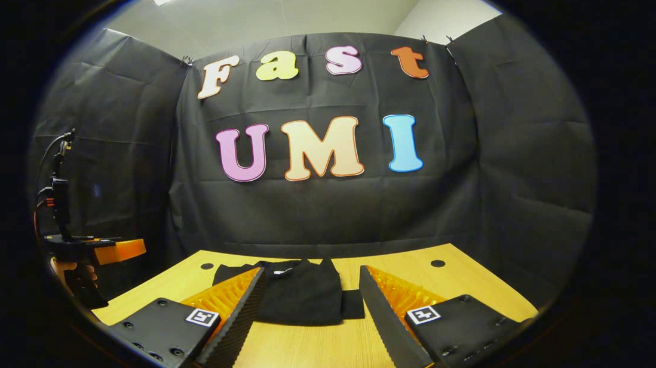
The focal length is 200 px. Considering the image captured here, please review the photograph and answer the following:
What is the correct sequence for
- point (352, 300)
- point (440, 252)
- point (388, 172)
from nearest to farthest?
1. point (352, 300)
2. point (440, 252)
3. point (388, 172)

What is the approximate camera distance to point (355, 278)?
0.511 m

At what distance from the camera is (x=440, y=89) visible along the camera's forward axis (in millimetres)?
839

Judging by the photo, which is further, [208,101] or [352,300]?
[208,101]

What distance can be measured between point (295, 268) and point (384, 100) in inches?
35.83

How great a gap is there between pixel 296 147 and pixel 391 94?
0.565 metres

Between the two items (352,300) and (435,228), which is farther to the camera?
(435,228)

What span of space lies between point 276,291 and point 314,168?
1.986 feet

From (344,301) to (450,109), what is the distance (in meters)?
1.086

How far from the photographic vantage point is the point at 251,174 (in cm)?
88.2

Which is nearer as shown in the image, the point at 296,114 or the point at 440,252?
the point at 440,252

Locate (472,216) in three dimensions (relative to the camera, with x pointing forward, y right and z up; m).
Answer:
(0.844, 0.795, -0.180)

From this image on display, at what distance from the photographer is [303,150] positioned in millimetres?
876

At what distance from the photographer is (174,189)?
871 mm

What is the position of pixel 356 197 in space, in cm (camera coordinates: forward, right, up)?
(87.1, 13.1, -6.4)

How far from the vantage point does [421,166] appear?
857 mm

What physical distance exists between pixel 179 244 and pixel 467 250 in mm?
1666

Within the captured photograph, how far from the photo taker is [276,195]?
0.879 metres

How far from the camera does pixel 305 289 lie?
41.6 cm

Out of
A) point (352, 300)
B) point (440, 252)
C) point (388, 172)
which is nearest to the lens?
point (352, 300)

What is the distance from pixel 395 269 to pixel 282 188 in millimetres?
612

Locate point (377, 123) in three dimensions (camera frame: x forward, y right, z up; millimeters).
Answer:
(869, 238, 322)

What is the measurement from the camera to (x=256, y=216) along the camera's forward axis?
0.879 meters
